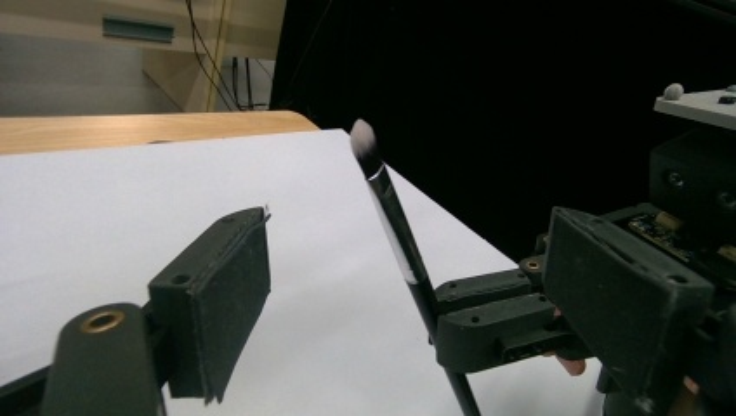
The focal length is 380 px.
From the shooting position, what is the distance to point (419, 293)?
123mm

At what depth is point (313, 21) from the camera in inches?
50.92

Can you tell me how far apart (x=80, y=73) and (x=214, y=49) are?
667 mm

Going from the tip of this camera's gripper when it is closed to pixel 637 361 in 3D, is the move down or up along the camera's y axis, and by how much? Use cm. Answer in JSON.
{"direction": "down", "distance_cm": 2.0}

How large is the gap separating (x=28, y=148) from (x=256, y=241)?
37.6cm

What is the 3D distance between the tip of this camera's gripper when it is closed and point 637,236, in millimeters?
115

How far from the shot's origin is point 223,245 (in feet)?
0.267

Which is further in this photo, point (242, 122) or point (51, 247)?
point (242, 122)

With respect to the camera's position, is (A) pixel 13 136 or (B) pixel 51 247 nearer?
(B) pixel 51 247

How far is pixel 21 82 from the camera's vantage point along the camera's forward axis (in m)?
1.411

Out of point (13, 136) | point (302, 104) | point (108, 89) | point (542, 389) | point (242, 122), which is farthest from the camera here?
point (108, 89)

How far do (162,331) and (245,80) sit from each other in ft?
6.107

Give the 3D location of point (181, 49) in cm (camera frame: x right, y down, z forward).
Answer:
(-68.6, -58.2, 136.9)

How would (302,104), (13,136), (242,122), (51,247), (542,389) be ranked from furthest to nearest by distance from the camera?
(302,104)
(242,122)
(13,136)
(542,389)
(51,247)

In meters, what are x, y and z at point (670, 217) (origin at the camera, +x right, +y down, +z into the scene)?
(0.125, 0.004, 0.154)

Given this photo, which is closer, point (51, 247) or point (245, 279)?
point (245, 279)

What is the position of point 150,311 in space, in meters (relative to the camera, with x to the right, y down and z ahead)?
(-0.040, 0.019, 0.069)

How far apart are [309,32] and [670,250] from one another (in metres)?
1.369

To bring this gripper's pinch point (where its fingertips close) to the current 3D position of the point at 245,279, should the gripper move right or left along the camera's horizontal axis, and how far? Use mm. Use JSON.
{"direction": "left", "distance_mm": 38}

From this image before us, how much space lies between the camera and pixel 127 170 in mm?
334

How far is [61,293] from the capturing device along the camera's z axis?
22.7cm

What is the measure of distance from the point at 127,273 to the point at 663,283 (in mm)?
289

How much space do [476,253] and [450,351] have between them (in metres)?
0.319

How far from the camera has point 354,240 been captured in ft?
1.223

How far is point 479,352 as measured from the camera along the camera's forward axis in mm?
126

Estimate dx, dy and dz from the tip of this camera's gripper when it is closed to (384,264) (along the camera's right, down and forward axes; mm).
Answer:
(5, 46, 246)

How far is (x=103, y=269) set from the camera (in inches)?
9.82
